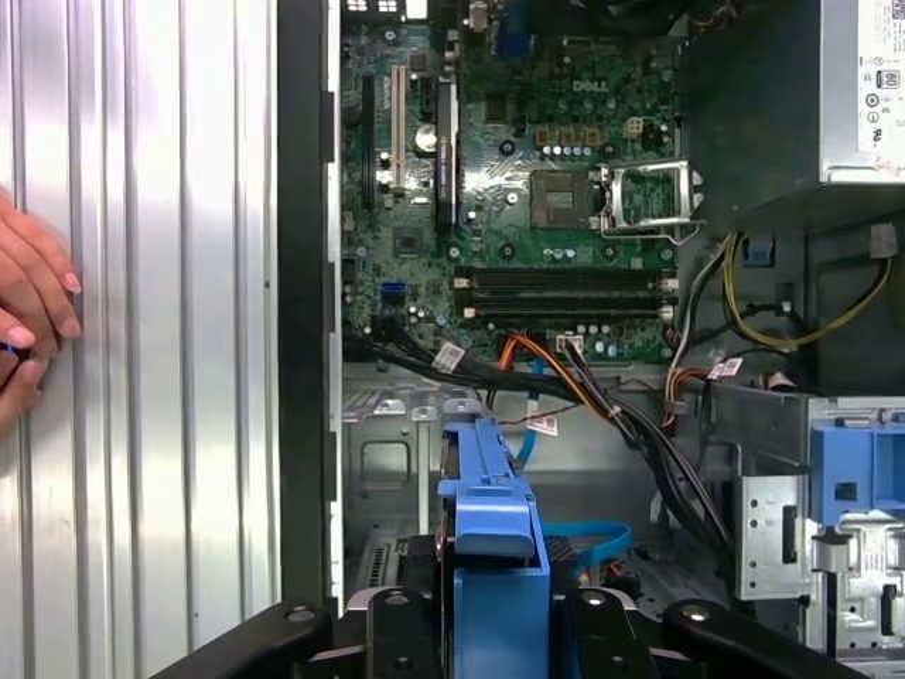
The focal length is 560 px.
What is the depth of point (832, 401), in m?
0.273
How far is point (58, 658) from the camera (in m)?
0.419
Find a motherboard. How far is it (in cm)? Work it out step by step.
Position in the image: (475, 147)
Edge pixels: (505, 335), (512, 57)
Apparent size = √((512 − 505)² + (335 − 57)²) = 278 px
True size ≈ 20.3 cm
Distance from the camera = focal length × true size ÷ apparent size = 560 × 20.3 ÷ 278 = 40.9 cm
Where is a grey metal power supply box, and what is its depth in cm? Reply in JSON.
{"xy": [793, 95], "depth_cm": 29.3}
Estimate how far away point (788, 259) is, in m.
0.429
